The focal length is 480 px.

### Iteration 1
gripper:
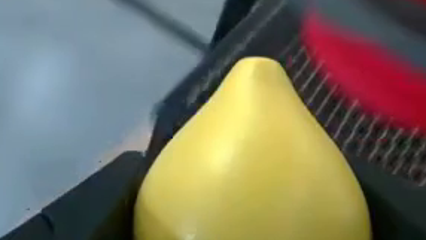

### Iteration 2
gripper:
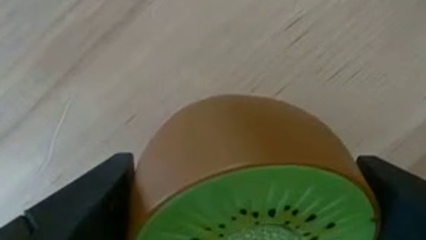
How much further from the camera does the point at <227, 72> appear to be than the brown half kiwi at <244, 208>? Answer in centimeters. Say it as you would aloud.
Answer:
Three centimetres.
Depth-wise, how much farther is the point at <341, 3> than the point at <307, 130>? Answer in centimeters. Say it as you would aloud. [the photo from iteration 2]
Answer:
Two centimetres.
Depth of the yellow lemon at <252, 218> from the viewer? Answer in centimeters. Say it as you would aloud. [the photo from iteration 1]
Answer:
Seven centimetres.
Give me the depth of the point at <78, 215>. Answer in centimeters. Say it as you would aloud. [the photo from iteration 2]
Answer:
Eight centimetres.
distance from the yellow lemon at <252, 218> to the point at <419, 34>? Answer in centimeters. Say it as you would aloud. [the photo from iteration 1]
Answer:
Thirty-two centimetres.
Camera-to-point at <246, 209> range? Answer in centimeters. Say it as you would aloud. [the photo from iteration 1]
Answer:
Seven centimetres.
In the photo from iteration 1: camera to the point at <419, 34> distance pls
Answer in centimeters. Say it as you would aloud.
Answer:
Thirty-five centimetres.
